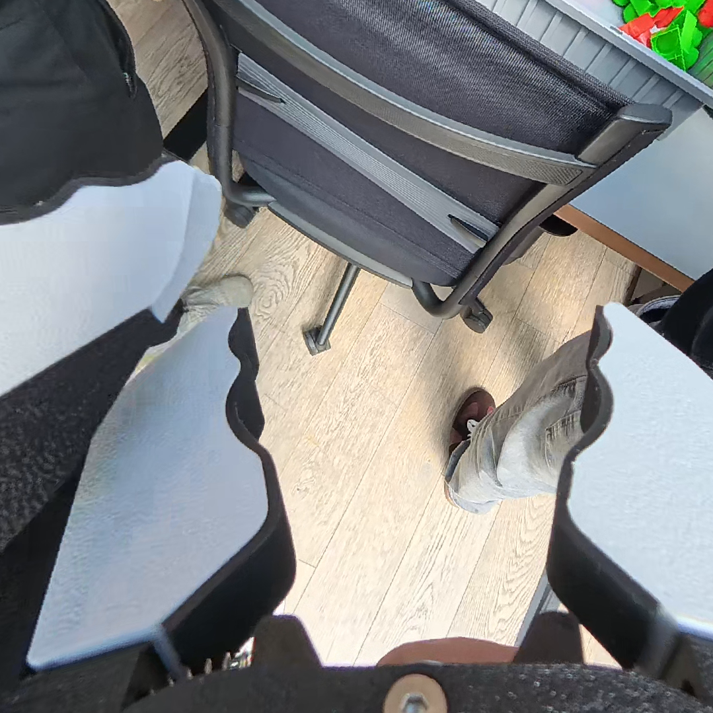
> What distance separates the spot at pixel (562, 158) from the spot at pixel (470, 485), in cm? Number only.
69.2
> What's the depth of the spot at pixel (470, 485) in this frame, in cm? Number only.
95.4
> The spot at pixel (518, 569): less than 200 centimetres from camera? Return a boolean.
true
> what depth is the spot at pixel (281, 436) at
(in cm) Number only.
122.8
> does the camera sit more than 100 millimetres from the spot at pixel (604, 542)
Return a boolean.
false
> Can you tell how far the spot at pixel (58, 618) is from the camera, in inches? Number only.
2.7
